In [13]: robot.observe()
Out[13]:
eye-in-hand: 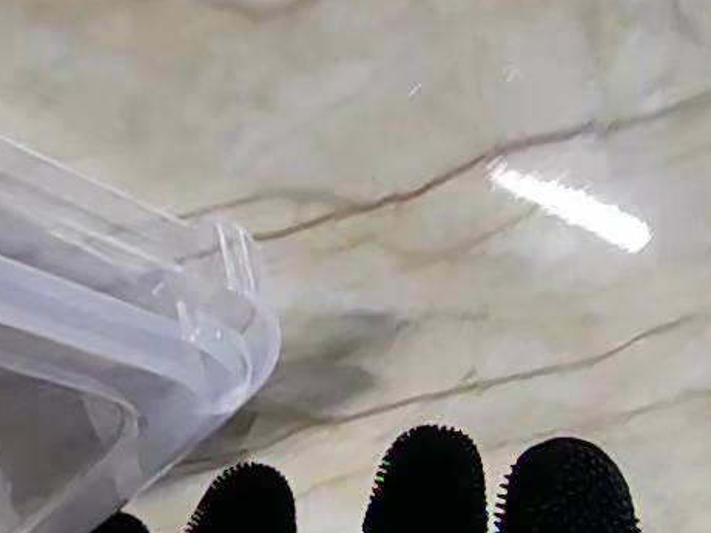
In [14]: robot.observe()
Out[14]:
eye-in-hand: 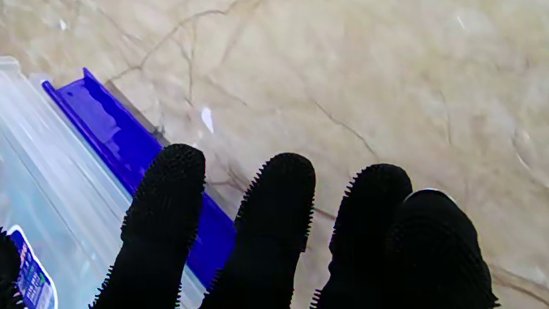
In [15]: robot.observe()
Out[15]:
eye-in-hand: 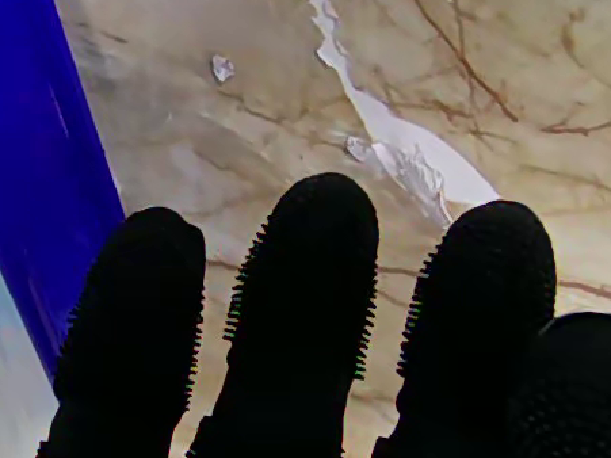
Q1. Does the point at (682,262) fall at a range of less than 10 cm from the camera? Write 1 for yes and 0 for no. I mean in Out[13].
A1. 0

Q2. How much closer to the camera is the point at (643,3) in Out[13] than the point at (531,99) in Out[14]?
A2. 2.8 cm

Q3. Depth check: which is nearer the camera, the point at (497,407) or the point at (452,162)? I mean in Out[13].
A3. the point at (452,162)

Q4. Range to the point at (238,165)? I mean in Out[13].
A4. 11.0 cm

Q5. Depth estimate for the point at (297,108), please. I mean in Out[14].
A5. 18.9 cm

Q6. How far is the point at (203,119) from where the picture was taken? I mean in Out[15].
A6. 15.3 cm

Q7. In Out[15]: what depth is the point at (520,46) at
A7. 12.9 cm

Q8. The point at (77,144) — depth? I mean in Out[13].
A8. 9.7 cm

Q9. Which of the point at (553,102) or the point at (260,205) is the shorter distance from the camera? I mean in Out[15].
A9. the point at (553,102)

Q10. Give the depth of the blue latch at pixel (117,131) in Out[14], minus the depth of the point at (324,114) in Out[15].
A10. 7.7 cm

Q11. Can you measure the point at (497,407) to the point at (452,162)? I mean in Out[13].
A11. 8.3 cm

